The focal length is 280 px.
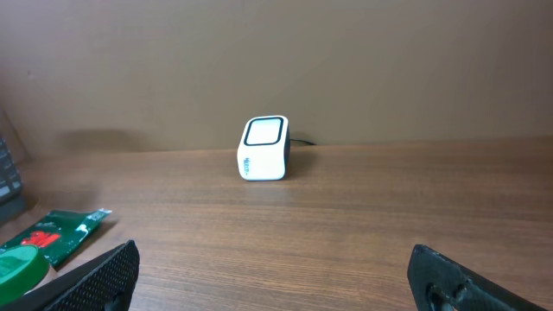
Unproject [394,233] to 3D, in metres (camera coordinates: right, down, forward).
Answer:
(0.154, 0.101, 0.357)

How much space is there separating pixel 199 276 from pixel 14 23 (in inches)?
32.35

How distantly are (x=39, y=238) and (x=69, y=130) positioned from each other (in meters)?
0.49

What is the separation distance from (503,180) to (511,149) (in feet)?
0.38

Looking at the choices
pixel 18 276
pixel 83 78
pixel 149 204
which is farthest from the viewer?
pixel 83 78

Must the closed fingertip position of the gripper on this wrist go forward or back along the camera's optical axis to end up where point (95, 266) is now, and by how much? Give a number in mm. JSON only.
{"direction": "back", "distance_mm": 21}

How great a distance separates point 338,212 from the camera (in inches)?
16.21

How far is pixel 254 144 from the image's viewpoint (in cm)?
53.0

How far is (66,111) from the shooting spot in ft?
2.59

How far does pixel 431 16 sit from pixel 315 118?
0.28 metres

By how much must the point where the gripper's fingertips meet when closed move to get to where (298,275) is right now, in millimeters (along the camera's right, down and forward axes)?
(29, 104, 226)

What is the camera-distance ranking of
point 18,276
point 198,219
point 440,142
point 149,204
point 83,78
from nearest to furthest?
point 18,276 < point 198,219 < point 149,204 < point 440,142 < point 83,78

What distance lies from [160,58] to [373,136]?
0.52m

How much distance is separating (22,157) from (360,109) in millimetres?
1044

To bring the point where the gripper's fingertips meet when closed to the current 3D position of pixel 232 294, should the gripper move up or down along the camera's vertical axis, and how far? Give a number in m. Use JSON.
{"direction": "down", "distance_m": 0.121}

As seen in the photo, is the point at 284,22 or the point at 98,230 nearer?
the point at 98,230

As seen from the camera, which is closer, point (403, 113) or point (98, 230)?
point (98, 230)

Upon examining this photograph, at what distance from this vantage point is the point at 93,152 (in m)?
0.83

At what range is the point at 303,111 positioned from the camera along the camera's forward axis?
61.9 centimetres

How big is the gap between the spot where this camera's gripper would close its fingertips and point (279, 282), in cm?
24.6

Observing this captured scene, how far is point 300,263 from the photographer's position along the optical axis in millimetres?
335

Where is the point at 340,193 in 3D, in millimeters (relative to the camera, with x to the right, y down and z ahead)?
(109, 63, 457)

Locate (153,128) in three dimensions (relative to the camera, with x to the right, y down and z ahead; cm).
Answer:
(-31.9, -7.0, 74.0)

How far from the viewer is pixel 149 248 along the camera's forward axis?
0.40m

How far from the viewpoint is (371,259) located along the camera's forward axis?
0.33 metres

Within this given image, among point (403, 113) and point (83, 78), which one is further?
point (83, 78)

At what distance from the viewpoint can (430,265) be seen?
0.08 meters
